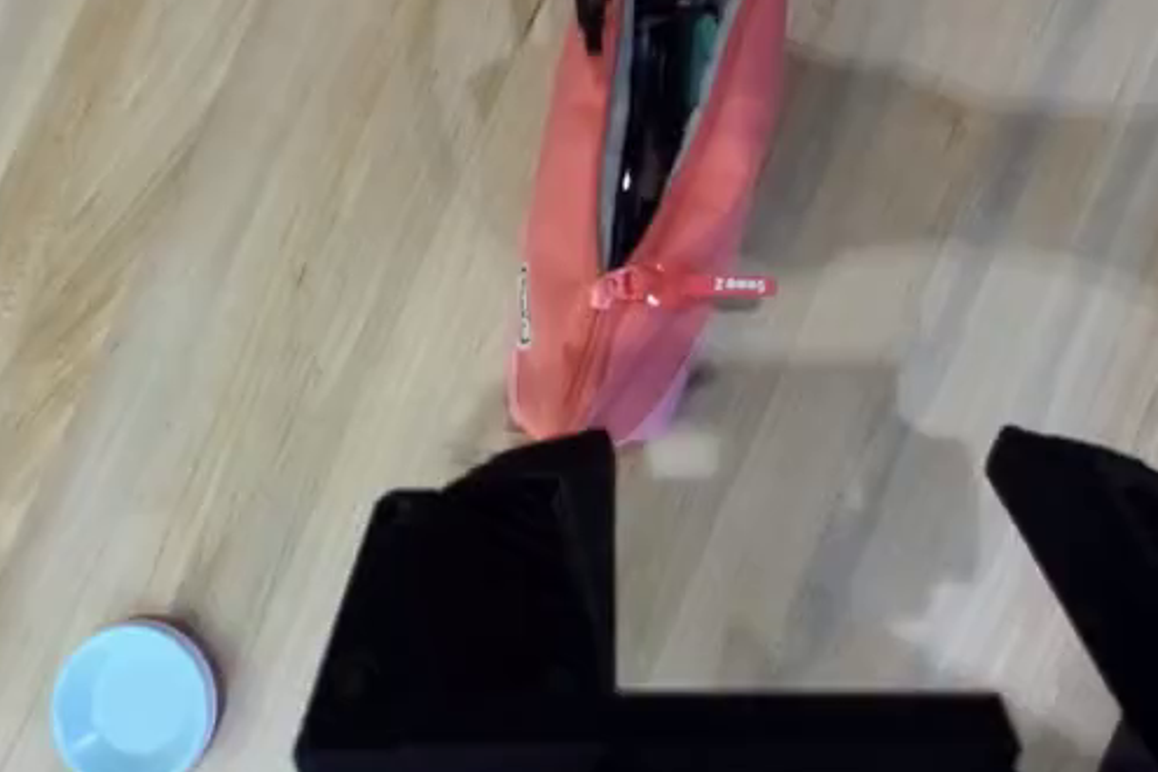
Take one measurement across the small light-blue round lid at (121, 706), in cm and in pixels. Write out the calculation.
Real size ≈ 8.6 cm
Edge pixels: (50, 706), (221, 706)
Size in pixels = 221 - 50 = 171 px
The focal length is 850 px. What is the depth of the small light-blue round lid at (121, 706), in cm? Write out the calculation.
Distance from the camera = focal length · real size / size in pixels = 850 · 8.6 / 171 = 42.7 cm
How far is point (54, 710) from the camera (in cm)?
41.0
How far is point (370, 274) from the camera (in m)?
0.42
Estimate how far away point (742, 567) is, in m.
0.40
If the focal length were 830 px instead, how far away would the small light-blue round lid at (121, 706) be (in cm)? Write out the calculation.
Distance from the camera = focal length · real size / size in pixels = 830 · 8.6 / 171 = 41.7 cm
